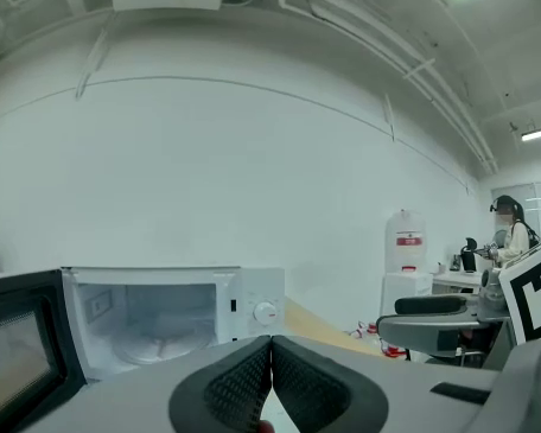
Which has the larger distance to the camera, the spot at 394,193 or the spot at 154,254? spot at 394,193
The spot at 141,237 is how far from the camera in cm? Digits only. 79
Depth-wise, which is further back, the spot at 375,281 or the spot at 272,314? spot at 375,281
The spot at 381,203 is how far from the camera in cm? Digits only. 138
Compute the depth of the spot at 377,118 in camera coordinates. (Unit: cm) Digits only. 160
